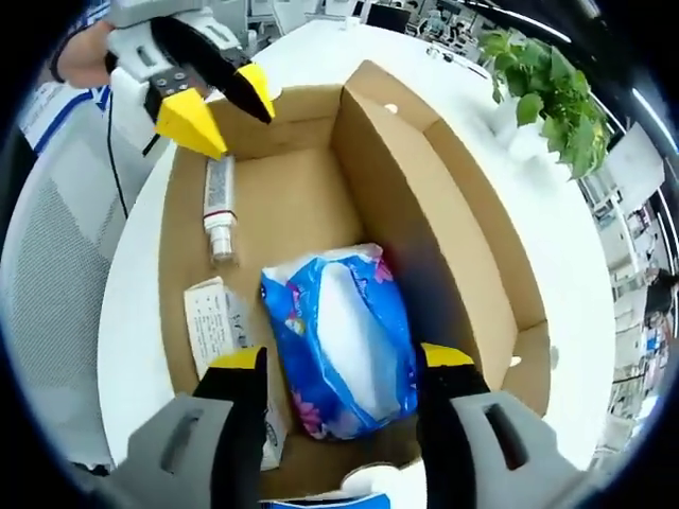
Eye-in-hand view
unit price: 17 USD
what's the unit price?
The unit price is 17 USD.

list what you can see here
cardboard box, blue and white plastic pack, white tube, small white carton, potted plant, grippers with yellow tips, mesh chair

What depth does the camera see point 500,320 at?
5.6 in

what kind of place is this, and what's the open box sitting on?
It looks like an office or lab, and the box is on a white table.

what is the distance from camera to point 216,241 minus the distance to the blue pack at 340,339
1.6 in

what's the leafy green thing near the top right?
It's a plant in a white pot.

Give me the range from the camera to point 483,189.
8.5 in

